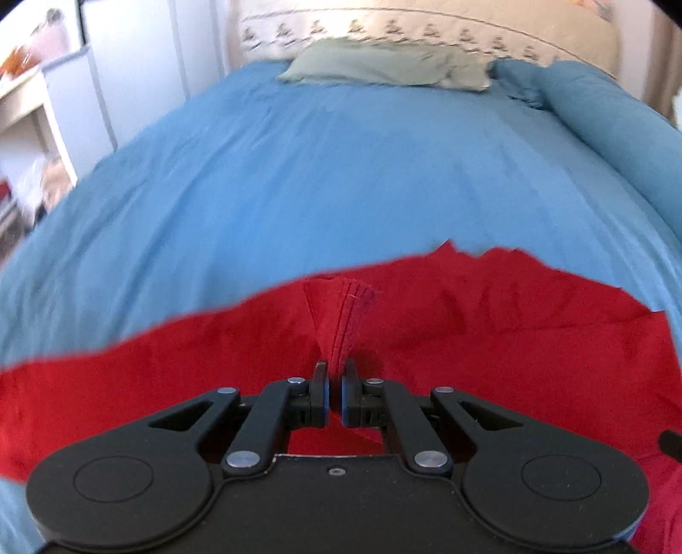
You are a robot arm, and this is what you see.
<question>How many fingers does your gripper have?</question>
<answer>Two fingers.</answer>
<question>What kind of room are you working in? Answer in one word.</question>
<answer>Bedroom</answer>
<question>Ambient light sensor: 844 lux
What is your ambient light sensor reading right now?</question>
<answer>My ambient light sensor reads 844 lux.</answer>
<question>Camera distance of the spot at pixel column 559, row 90, in mm? Just the number.</question>
<answer>616</answer>
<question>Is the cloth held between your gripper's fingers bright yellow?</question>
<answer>No, it's red.</answer>
<question>Depth check: is the red garment @ column 426, row 323 in front of the spot at pixel column 206, row 385 from the camera's point of view? Return a boolean.</question>
<answer>False</answer>
